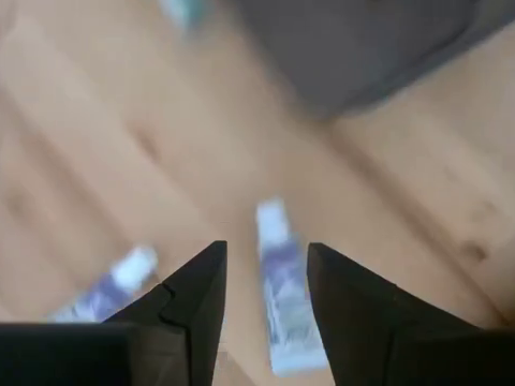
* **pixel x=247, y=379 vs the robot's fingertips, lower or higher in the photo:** lower
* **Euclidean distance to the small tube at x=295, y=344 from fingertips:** 11.5 cm
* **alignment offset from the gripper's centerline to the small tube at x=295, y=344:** right by 2.0 cm; down by 9.5 cm
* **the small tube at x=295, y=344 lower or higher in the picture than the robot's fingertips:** lower
